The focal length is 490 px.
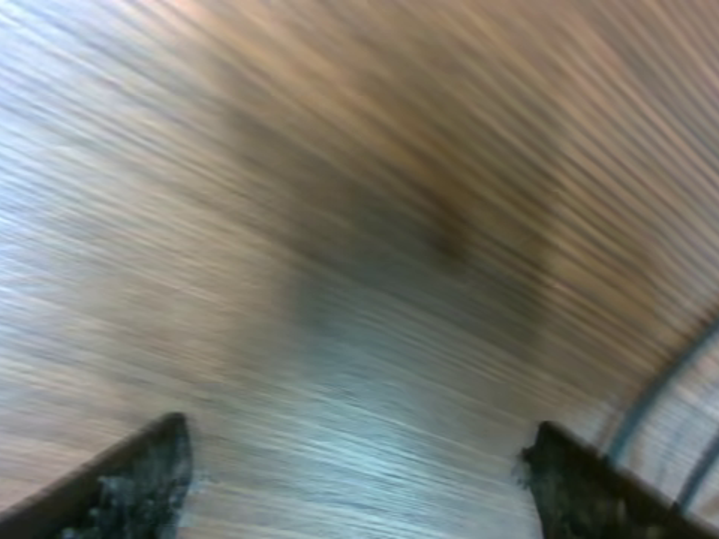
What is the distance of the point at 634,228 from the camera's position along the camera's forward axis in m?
0.120

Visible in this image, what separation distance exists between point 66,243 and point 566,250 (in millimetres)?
109

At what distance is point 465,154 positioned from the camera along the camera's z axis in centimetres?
10.1

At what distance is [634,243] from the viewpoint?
12.2cm

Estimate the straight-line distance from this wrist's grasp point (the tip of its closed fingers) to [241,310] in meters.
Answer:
0.038

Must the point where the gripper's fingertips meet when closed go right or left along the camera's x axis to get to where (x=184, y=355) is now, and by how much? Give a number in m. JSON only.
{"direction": "left", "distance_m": 0.039}

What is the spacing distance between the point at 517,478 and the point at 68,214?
145 millimetres

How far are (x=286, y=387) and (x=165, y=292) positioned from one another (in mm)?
37

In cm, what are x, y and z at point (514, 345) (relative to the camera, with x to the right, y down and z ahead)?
(4.1, 2.0, 12.8)

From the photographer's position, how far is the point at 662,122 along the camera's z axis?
10.8 centimetres

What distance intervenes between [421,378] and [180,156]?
7.8cm

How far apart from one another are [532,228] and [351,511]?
96 millimetres

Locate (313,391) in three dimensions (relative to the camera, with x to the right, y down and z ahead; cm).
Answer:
(-1.1, 3.0, 11.9)

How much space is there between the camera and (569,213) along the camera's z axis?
0.114 meters

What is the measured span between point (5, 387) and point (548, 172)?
0.409 ft

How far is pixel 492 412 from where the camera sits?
0.137 meters

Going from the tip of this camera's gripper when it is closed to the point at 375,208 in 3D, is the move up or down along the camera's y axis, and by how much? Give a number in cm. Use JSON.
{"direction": "up", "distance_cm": 4.7}

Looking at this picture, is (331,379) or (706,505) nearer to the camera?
(331,379)

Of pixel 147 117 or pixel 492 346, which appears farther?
pixel 492 346

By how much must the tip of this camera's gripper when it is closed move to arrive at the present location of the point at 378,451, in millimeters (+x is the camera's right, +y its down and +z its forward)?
(4, 16, 39)

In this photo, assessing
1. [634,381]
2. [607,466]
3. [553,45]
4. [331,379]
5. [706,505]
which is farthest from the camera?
[706,505]

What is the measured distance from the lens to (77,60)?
7.9 cm

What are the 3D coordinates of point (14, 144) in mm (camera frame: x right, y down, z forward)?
(-58, -21, 82)

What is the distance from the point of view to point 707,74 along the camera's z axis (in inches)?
4.16

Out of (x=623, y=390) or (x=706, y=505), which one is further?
(x=706, y=505)

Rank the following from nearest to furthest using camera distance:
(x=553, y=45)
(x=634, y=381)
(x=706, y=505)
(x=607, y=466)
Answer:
(x=607, y=466)
(x=553, y=45)
(x=634, y=381)
(x=706, y=505)

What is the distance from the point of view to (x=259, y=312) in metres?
0.106
